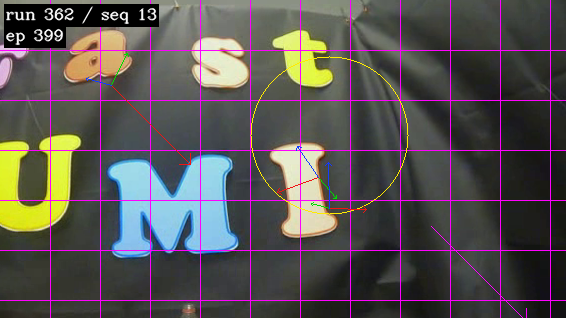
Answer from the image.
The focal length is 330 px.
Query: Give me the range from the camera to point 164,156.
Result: Approximately 86 centimetres.
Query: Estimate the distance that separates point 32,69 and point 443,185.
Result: Approximately 135 centimetres.
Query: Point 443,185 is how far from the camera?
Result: Approximately 85 centimetres.
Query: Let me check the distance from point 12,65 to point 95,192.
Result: Approximately 64 centimetres.
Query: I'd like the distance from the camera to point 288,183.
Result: Approximately 93 centimetres.
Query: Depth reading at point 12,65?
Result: Approximately 78 centimetres.
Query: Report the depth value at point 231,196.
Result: Approximately 88 centimetres.
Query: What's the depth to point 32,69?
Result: Approximately 82 centimetres.
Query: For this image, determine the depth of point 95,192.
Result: Approximately 77 centimetres.
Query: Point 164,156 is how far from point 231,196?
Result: Approximately 23 centimetres.
